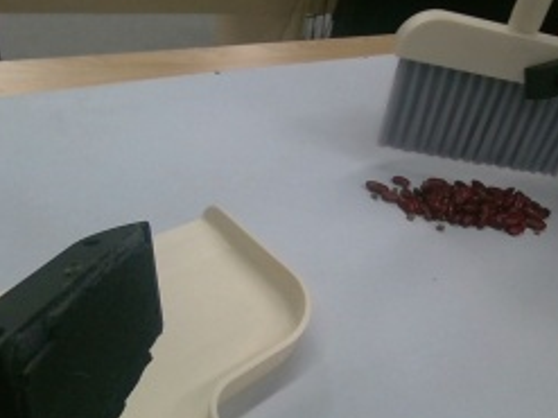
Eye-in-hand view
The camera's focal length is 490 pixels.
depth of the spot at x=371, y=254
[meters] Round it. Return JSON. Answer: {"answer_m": 0.29}
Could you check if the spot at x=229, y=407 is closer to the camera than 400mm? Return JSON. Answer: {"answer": true}
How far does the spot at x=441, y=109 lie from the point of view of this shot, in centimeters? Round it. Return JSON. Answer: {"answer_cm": 33}
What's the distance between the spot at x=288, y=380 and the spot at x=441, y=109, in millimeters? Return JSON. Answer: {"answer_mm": 217}
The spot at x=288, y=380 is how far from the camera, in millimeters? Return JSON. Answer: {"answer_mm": 211}
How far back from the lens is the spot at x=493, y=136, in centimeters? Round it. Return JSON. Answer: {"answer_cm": 34}
